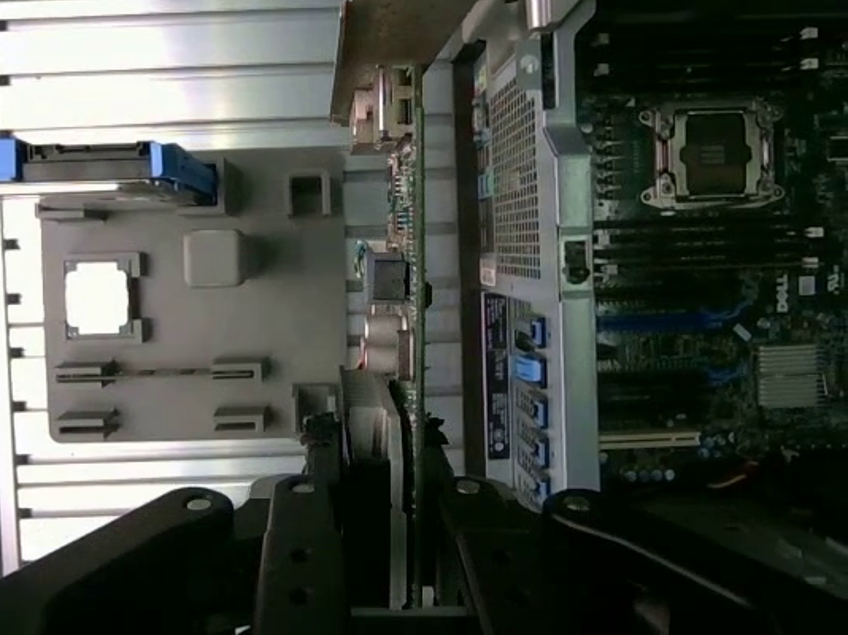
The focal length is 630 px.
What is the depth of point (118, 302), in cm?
43.3
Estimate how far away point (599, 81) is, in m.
0.430
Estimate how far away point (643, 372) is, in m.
0.439
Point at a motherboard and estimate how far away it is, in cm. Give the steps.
Pixel: (715, 123)
Opposite edges: (711, 24), (722, 462)
Size in pixels = √((722 - 711)² + (462 - 24)²) = 438 px
Real size ≈ 30.7 cm
Distance from the camera = focal length × real size / size in pixels = 630 × 30.7 / 438 = 44.2 cm
